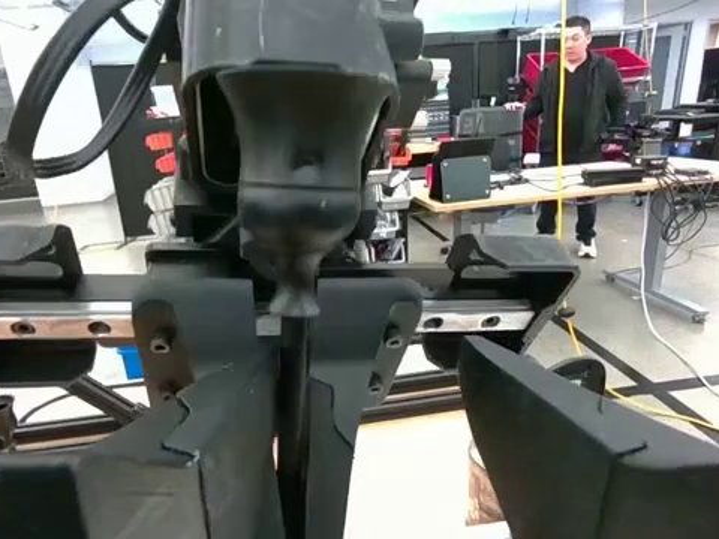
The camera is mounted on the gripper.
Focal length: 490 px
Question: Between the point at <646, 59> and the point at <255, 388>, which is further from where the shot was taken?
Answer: The more distant is the point at <646, 59>.

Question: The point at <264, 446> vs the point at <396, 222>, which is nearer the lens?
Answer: The point at <264, 446> is closer.

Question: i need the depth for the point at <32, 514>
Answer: I'd estimate 1.3 in.

